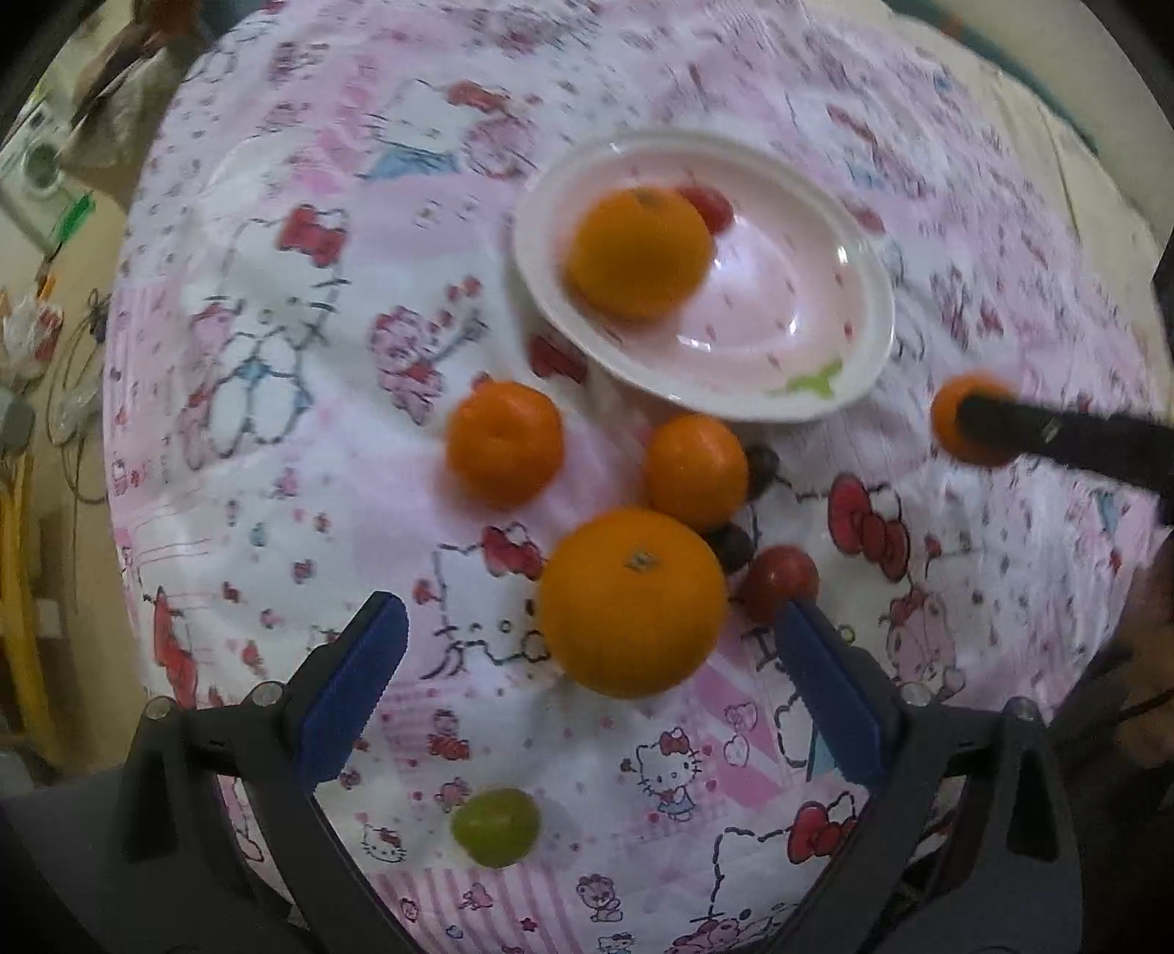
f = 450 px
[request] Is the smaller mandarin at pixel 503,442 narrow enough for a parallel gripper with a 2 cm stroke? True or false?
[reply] False
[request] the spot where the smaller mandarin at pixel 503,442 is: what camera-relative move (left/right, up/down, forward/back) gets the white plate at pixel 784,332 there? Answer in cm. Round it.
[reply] Left 13 cm, down 6 cm and back 6 cm
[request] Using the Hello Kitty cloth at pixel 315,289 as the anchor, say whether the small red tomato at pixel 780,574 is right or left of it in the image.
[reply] Right
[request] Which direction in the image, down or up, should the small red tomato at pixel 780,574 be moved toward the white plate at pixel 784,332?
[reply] Up
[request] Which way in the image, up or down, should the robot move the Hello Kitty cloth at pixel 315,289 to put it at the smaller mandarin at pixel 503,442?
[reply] Down
